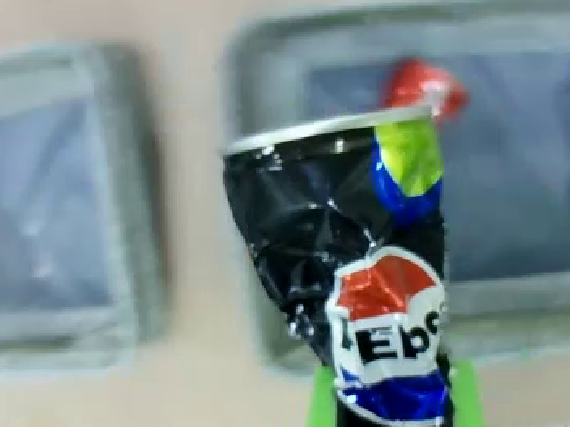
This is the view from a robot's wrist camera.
(1) What's the distance to the crushed dark blue can at (352, 283) from the camera position? Answer in inches. No need to be exact. Digits only.
Solution: 5
(2) What's the camera's distance to the spot at (52, 350)? Answer in inches. No need to be exact. Digits only.
Solution: 16
(3) the depth at the spot at (122, 405)? Answer in inches. No need to be exact. Digits only.
Solution: 18
(4) Work out how far the spot at (164, 393) is from the camera's viewpoint. Answer in inches. No need to be exact. Digits only.
Solution: 18
(5) With the spot at (438, 353) as zero, what's the depth of the spot at (544, 380)? Answer in inches. No need to be exact. Digits only.
Solution: 12
(6) I want to know how far the spot at (556, 33) is from the camera. Answer in inches. No need to be exact. Digits only.
Solution: 15
